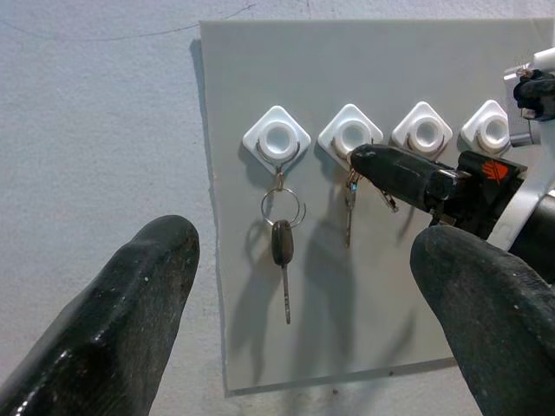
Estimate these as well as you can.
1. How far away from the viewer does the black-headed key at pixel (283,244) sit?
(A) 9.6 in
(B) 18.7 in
(A)
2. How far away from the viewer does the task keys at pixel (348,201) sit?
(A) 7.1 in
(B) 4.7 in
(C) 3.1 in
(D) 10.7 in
(D)
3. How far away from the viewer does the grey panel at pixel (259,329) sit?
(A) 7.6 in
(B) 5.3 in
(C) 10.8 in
(C)
